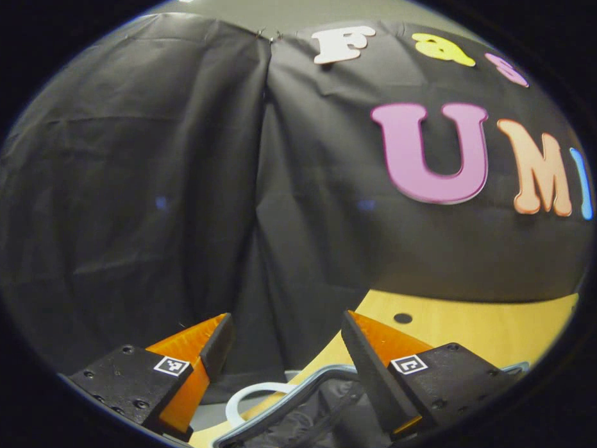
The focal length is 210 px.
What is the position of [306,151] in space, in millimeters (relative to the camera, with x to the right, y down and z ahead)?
(28, -258, 603)

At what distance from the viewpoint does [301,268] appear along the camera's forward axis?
0.683 meters

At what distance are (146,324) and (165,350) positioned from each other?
20.78 inches

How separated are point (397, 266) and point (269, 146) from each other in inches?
23.40

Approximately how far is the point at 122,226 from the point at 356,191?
0.619 m

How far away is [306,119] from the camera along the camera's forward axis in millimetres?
574

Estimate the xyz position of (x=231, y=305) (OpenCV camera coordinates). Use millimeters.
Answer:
(-227, 315, 620)

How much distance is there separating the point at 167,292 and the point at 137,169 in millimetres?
379

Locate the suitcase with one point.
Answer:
(288, 413)

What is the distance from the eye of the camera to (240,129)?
23.09 inches

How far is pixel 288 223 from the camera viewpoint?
0.669m

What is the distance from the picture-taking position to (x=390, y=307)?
1.555 ft

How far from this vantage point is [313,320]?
0.701 m

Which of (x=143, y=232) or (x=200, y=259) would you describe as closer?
(x=143, y=232)

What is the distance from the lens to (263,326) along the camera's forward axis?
684 mm

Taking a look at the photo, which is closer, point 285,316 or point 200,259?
point 200,259

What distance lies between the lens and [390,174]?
491 mm

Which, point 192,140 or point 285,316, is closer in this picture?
point 192,140
